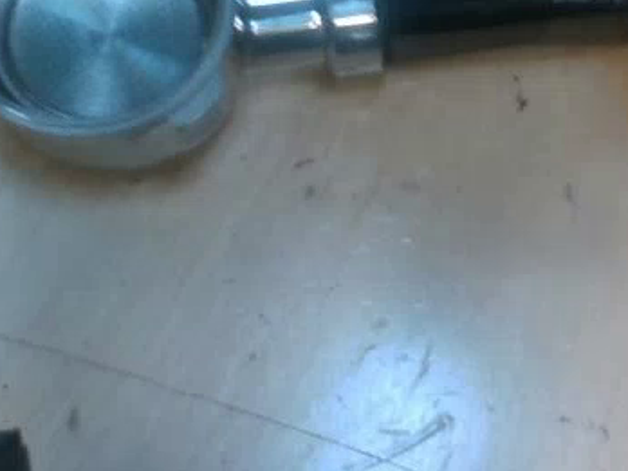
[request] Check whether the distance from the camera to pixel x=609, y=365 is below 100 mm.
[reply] no
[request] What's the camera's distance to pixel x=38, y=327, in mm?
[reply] 249
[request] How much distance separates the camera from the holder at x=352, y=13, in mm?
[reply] 246
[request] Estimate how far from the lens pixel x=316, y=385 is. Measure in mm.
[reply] 247
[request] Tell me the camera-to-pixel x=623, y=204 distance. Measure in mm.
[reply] 262
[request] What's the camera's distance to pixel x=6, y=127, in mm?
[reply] 262
